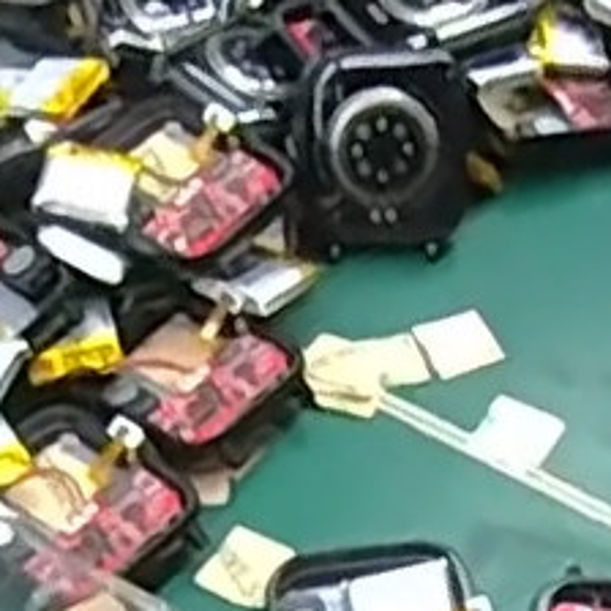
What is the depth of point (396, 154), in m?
0.338
